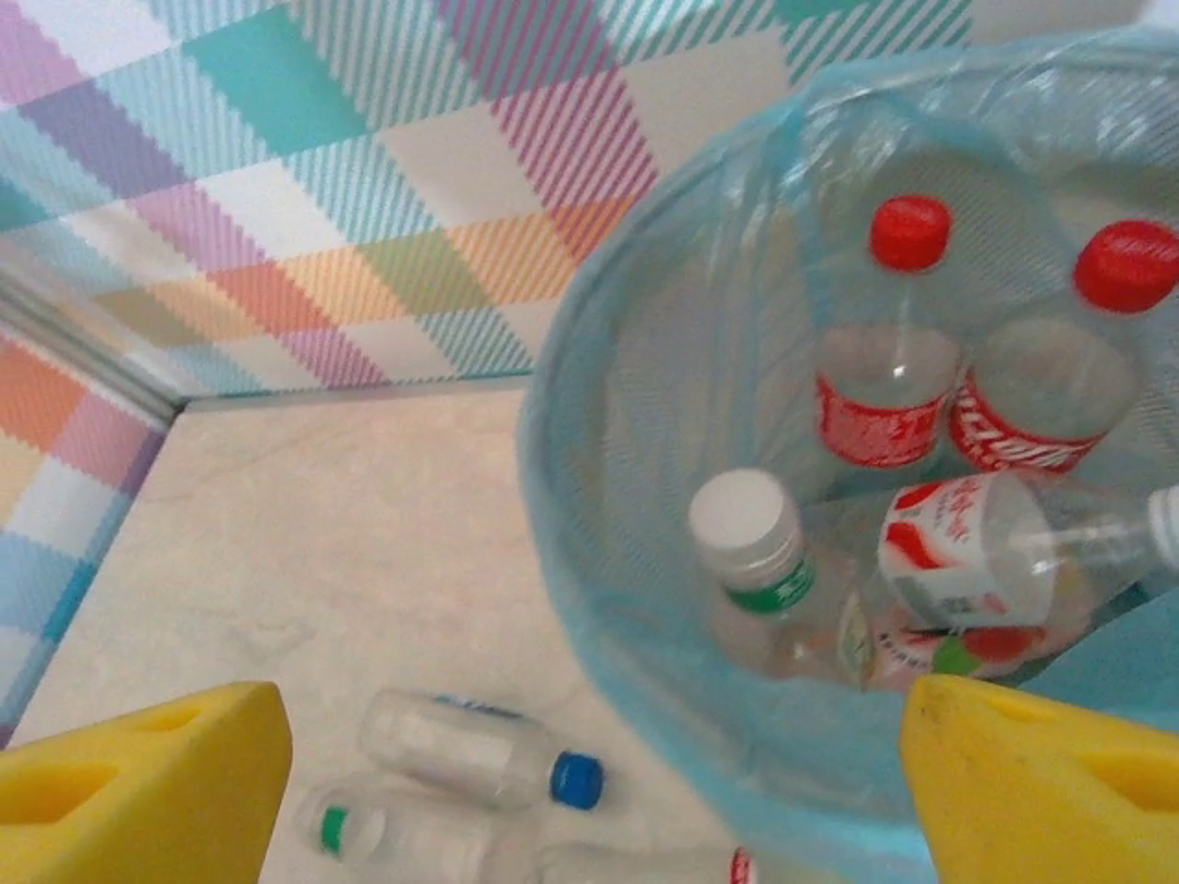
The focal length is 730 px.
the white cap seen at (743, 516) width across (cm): 4.0
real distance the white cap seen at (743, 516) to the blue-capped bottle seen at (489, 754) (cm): 26.6
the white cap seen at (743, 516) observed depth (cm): 26.9
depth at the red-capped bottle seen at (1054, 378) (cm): 28.8
